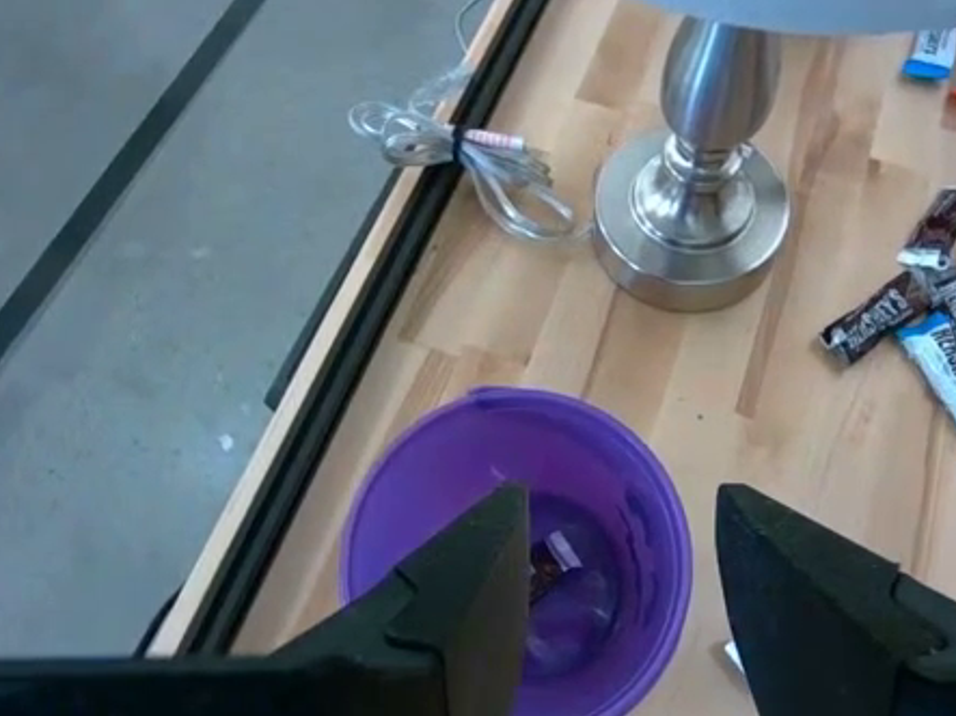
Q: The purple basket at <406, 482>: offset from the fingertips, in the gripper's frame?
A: Left 8.4 cm, down 9.7 cm and forward 19.7 cm.
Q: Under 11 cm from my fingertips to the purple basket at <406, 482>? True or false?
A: False.
